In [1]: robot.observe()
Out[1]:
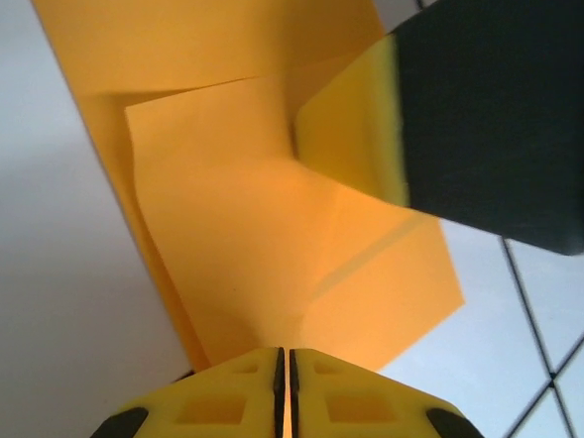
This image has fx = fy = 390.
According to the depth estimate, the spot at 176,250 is 9.7 cm from the camera.
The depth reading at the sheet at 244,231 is 10.6 cm.
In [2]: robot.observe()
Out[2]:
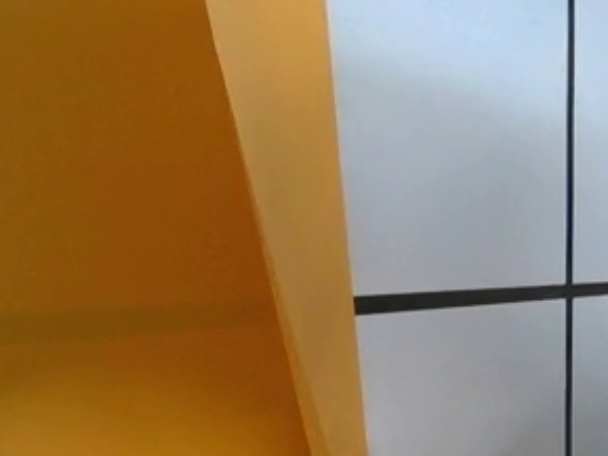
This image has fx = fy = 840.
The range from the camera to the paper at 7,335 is 12.0 cm.
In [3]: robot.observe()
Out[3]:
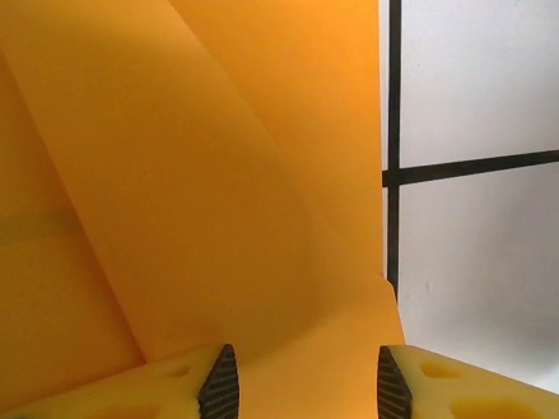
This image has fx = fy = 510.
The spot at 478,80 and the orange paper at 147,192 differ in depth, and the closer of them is the orange paper at 147,192.
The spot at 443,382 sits 7.4 cm from the camera.
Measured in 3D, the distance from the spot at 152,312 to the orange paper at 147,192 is 2.0 cm.
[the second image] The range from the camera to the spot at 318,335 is 15.8 cm.
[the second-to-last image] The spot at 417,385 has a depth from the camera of 18.1 cm.
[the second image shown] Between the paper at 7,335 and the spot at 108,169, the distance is 2.9 cm.
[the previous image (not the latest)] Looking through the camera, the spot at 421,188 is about 18.4 cm away.
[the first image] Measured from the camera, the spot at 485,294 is 15.5 cm away.
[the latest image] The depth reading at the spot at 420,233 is 12.6 cm.
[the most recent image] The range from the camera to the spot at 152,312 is 8.3 cm.
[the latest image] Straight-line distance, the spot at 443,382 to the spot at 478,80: 8.7 cm.
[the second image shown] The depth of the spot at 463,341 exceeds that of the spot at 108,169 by 6.2 cm.
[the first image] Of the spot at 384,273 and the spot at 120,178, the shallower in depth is the spot at 120,178.
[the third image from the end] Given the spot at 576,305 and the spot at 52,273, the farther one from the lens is the spot at 576,305.
